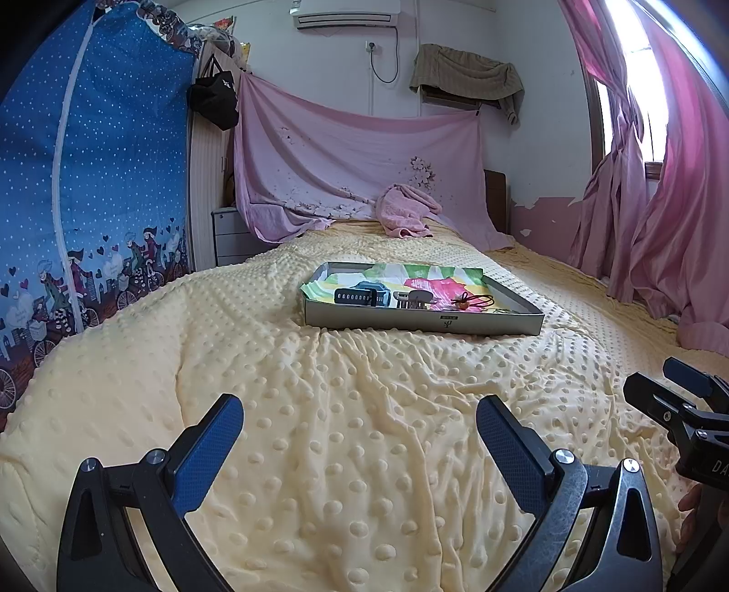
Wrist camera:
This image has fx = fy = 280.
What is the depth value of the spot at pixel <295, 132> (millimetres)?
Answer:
1488 millimetres
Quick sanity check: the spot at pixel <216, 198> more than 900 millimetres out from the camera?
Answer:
Yes
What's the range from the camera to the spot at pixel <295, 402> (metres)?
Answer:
0.216 metres
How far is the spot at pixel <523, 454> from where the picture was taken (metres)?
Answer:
0.065 metres
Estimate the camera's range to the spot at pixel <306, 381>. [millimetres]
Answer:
238 millimetres
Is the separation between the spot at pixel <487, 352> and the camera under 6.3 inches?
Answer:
No
